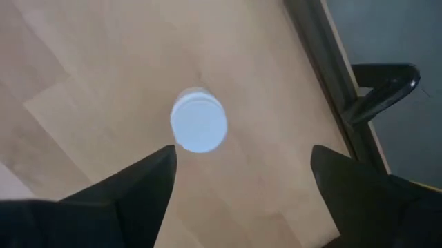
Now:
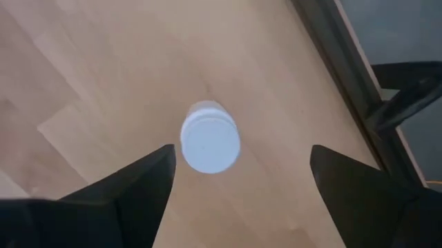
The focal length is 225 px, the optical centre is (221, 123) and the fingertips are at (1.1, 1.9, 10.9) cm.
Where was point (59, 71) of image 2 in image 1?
[49, 48]
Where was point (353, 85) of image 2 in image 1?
[333, 82]
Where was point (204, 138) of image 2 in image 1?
[193, 119]
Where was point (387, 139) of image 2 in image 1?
[360, 131]
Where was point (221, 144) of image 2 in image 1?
[209, 125]
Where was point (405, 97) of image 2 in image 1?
[378, 94]
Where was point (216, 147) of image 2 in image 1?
[205, 128]
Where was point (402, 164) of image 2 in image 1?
[371, 155]
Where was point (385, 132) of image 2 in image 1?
[358, 125]
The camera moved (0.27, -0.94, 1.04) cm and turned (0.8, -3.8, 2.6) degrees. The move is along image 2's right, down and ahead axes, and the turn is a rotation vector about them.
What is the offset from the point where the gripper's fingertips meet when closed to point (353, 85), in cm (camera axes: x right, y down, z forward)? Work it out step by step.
Same point in image 1: (333, 82)
Lens distortion: small
With the camera's turn undone = (333, 82) rotated by (-0.8, 3.8, -2.6) degrees = (350, 78)
Disparity in y = 78 − 85 = -7 px, too small to triangulate
Depth by eye ≈ 21.1 cm
Right of the camera ≈ 12.6 cm
Down from the camera ≈ -3.6 cm
Offset = (right, down, depth) − fingertips = (12.6, -3.6, 21.1) − (1.1, 1.9, 10.9) = (11.5, -5.5, 10.2) cm
Would closing now pinch that exact spot? no
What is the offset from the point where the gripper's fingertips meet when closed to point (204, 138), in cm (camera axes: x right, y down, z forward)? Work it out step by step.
Same point in image 1: (193, 119)
Lens distortion: small
With the camera's turn undone = (193, 119) rotated by (-0.8, 3.8, -2.6) degrees = (208, 123)
Disparity in y = 123 − 138 = -15 px
Pixels from centre = 123 − 123 = 0 px
Depth = (focal length × move down − pixels from centre × move ahead) ÷ disparity = (225 × (-0.94) − 0 × 1.04) ÷ (-15) = (-211.5 − 0) ÷ (-15) = -211.5 ÷ (-15) = 14.1 cm
Right of the camera = (x − centre x) × depth ÷ focal length = (204 − 221) × 14.1 ÷ 225 = -1.1 cm
Down from the camera = (y − centre y) × depth ÷ focal length = (138 − 123) × 14.1 ÷ 225 = 0.9 cm
Offset = (right, down, depth) − fingertips = (-1.1, 0.9, 14.1) − (1.1, 1.9, 10.9) = (-2.2, -1.0, 3.2) cm
Would closing now pinch that exact spot? no
